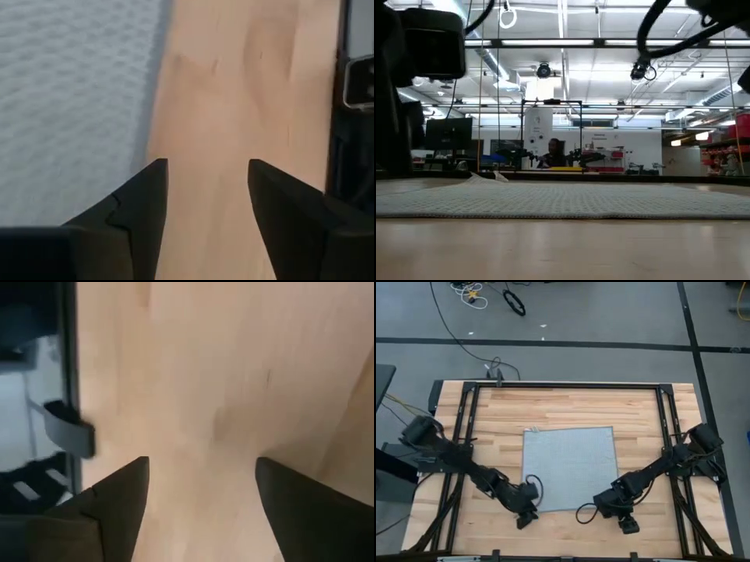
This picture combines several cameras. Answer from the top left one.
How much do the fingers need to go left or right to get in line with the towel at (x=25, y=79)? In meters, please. 0.07m to the left
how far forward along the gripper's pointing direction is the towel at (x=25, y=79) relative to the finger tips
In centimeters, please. about 1cm
